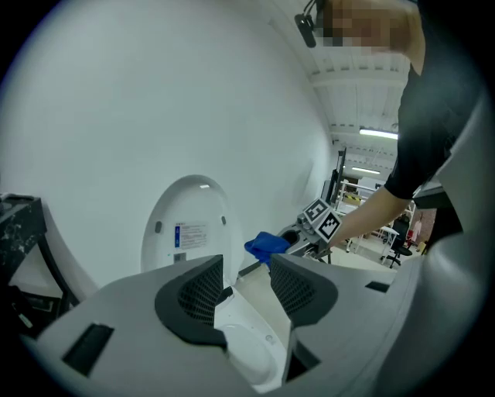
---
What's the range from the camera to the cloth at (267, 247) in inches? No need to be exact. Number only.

10

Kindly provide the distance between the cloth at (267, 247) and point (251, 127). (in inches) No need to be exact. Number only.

25

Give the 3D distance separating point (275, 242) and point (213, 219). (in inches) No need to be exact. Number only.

12

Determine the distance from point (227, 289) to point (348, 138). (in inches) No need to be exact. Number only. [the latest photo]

137

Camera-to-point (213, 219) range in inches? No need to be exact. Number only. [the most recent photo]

19

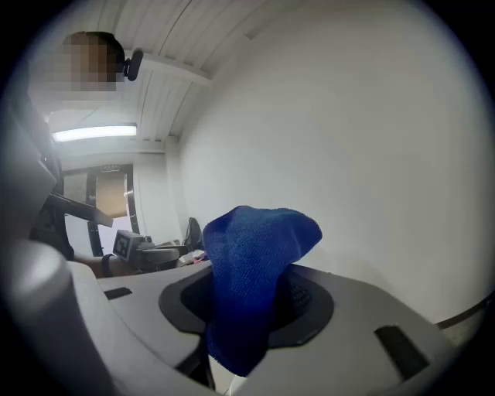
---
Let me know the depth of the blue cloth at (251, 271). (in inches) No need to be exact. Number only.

3

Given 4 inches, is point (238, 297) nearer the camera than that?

yep

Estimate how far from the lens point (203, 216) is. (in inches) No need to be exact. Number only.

47

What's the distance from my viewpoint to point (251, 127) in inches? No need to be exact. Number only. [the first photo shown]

24

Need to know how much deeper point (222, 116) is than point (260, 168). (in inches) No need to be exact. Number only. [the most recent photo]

8

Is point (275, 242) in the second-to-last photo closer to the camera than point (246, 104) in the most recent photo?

yep

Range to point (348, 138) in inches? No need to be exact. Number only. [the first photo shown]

83

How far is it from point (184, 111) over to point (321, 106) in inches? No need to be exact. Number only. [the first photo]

87

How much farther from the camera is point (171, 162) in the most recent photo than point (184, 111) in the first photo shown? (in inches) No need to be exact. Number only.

47

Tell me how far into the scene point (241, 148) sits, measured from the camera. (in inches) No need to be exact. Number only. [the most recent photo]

29

